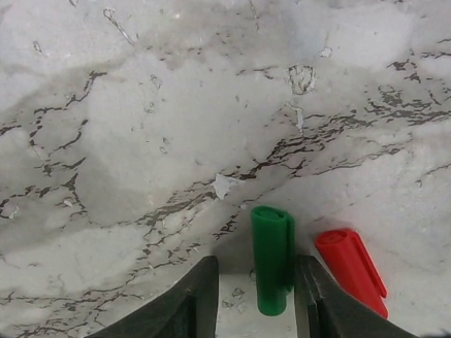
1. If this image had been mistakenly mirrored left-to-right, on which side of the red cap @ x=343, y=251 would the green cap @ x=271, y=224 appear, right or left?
Right.
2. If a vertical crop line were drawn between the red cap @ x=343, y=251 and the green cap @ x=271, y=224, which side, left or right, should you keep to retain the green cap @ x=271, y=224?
Left.
